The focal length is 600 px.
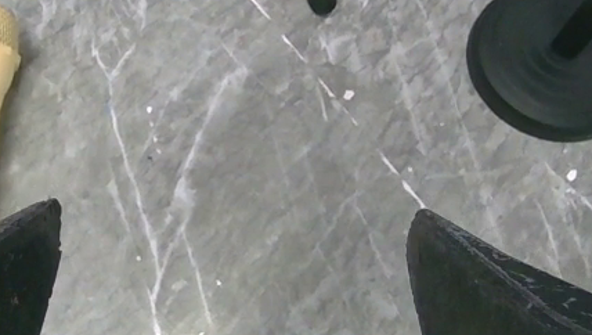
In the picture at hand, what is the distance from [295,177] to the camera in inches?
14.43

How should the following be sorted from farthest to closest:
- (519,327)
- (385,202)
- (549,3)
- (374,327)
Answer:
(549,3) → (385,202) → (374,327) → (519,327)

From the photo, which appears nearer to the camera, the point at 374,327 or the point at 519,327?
the point at 519,327

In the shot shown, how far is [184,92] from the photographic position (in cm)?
38.3

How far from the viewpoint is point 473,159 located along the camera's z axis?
372mm

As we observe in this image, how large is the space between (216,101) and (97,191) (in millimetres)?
93

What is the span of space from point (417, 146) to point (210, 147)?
12.8 cm

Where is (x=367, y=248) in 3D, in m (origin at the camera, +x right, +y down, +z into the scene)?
(0.041, 0.047, 0.354)

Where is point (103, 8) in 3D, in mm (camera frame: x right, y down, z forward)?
(-134, -110, 402)

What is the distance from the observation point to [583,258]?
1.163ft

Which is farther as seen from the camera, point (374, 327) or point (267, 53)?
point (267, 53)

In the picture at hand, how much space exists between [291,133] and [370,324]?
123mm

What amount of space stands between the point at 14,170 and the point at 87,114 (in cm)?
5.8

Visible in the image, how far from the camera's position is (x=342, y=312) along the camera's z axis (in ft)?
1.12

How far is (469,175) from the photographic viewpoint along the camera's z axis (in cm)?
36.9

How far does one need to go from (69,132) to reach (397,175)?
0.682ft

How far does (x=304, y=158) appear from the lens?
1.215ft

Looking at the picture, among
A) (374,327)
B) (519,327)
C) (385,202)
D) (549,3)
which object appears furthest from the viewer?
(549,3)

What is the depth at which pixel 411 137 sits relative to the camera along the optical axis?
1.233ft

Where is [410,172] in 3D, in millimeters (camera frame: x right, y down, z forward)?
(69, 3, 369)

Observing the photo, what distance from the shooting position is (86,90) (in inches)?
15.06

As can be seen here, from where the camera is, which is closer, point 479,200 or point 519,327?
point 519,327

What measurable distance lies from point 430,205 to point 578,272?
0.09 meters
